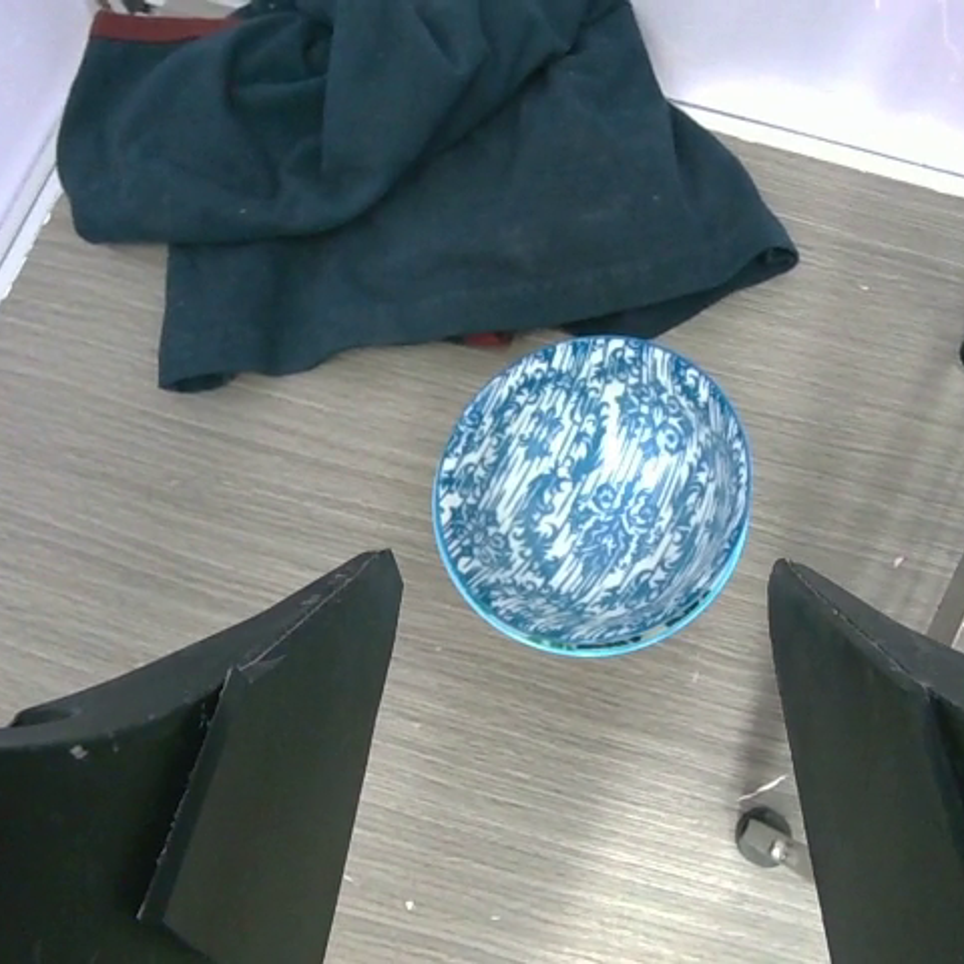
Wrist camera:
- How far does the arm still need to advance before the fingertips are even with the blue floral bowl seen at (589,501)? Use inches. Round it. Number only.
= 5
